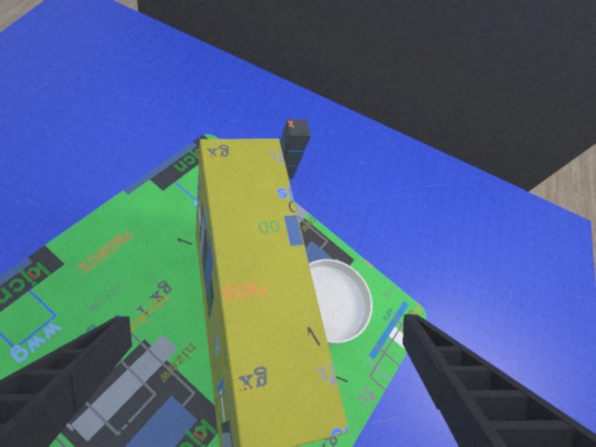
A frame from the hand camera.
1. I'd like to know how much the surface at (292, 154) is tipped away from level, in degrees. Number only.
90
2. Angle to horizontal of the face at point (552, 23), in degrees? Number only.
90
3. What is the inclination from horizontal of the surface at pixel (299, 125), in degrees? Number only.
0
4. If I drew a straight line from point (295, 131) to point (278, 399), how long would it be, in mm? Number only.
272
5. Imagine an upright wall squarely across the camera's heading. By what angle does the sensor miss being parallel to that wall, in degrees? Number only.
58
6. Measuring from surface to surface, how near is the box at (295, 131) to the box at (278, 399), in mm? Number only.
75
